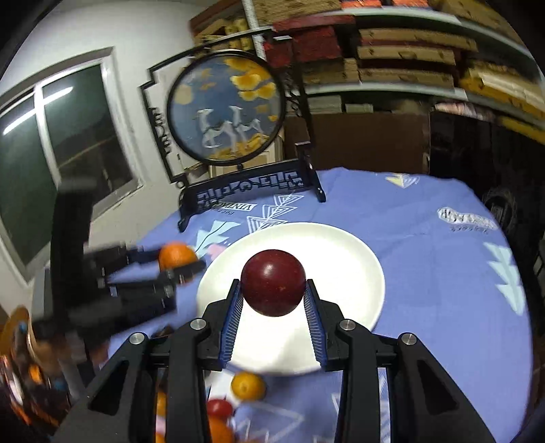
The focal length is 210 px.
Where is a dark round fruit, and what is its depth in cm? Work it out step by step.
Position in the image: (273, 279)
Edge pixels: (273, 249), (273, 316)
Size in the image = 316 - 249 = 67 px
True size ~ 3.7 cm
Distance from the camera = focal length * true size / size in the image = 210 * 3.7 / 67 = 11.6 cm
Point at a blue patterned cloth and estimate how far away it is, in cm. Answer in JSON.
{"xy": [421, 257], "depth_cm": 27.3}
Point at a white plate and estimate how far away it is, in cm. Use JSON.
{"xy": [345, 270], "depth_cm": 29.5}
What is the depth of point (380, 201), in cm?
43.9
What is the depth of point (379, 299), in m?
0.213
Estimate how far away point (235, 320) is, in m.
0.097
